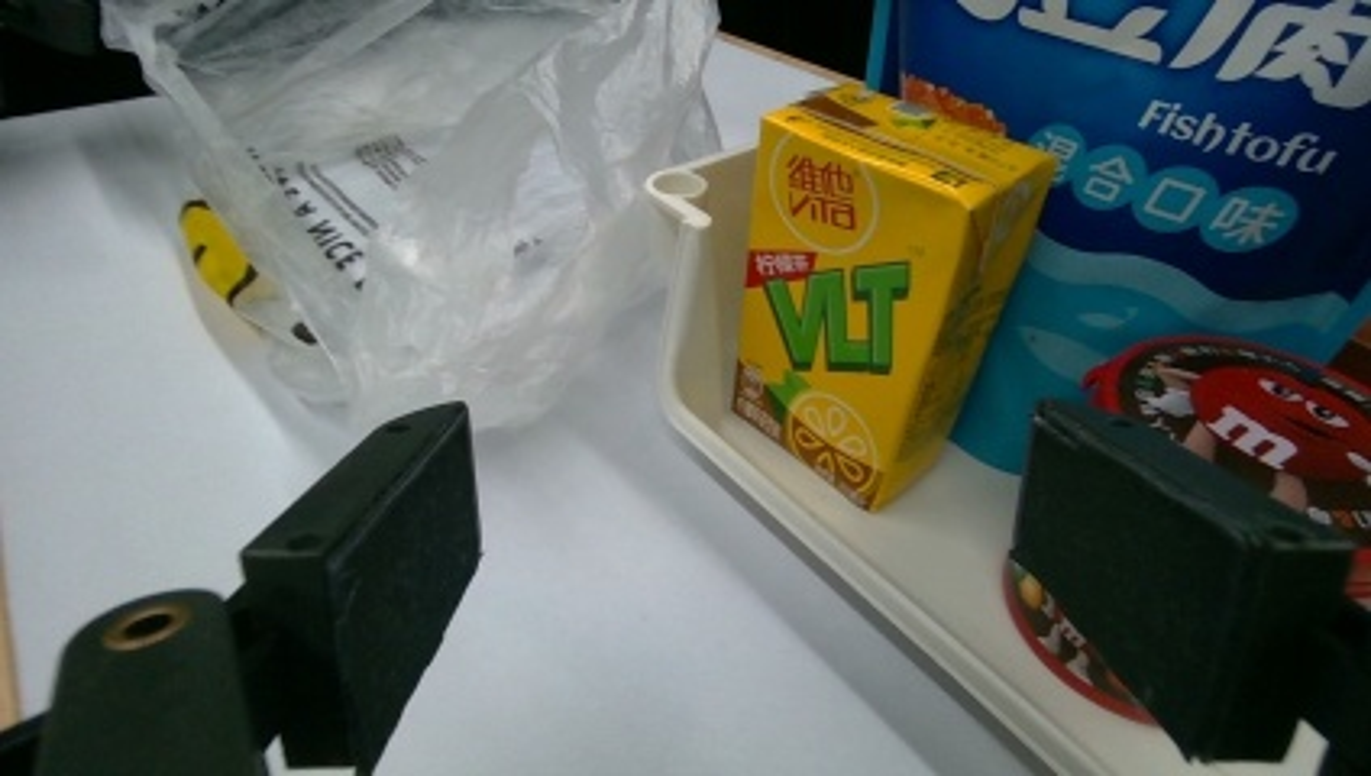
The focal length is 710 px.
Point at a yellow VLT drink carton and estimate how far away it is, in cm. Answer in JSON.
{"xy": [897, 195], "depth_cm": 16.6}
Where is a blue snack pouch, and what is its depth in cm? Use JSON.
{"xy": [1191, 101], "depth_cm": 15.8}
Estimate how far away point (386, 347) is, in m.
0.18
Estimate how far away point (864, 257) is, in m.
0.18
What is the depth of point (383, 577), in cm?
7.0
